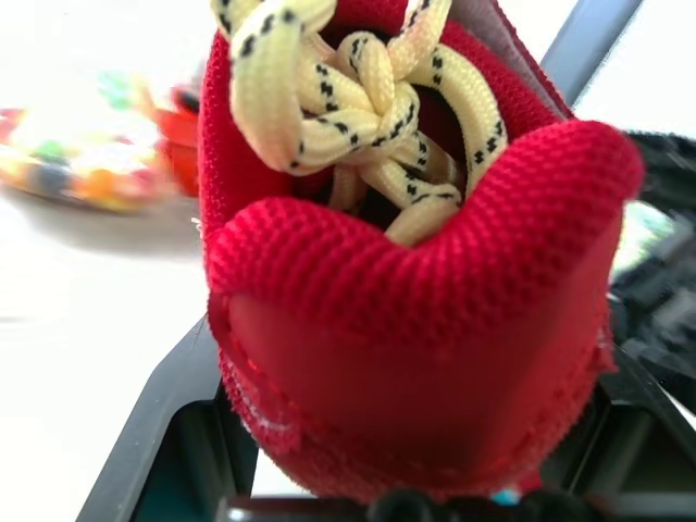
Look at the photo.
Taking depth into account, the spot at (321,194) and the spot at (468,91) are 1.0 in apart.
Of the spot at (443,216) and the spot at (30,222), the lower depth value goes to the spot at (443,216).
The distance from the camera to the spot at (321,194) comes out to 2.5 in.
